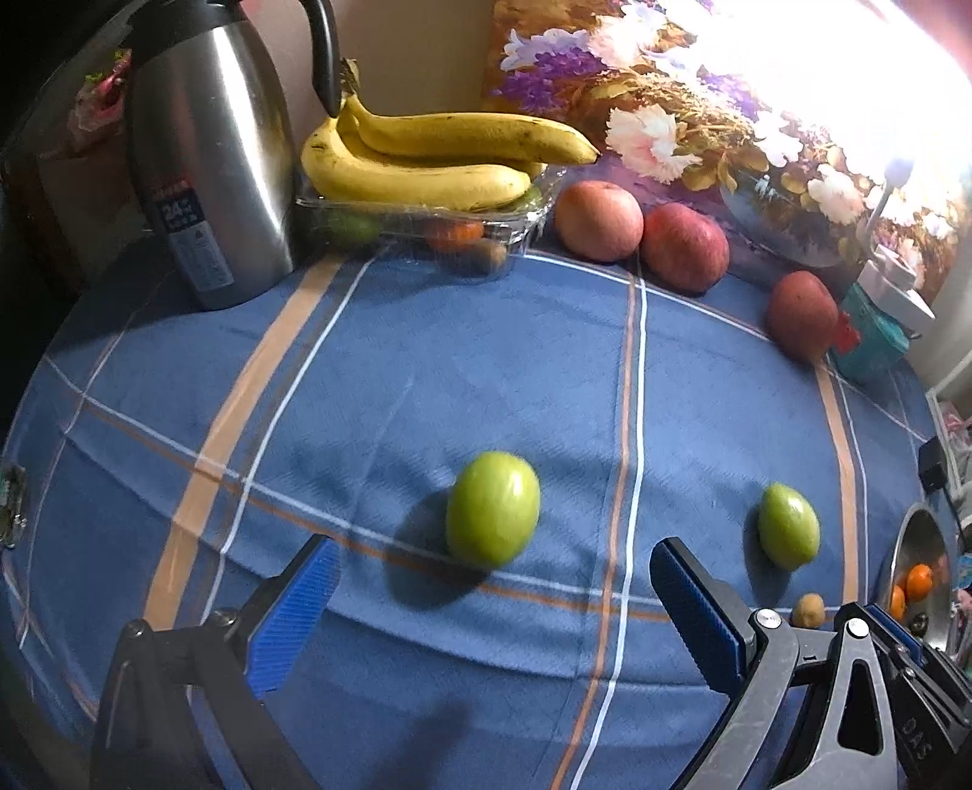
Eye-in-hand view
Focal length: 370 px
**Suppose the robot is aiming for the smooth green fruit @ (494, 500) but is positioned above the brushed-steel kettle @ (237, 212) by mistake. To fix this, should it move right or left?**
right

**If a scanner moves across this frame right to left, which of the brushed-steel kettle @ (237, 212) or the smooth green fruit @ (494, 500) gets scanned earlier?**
the smooth green fruit

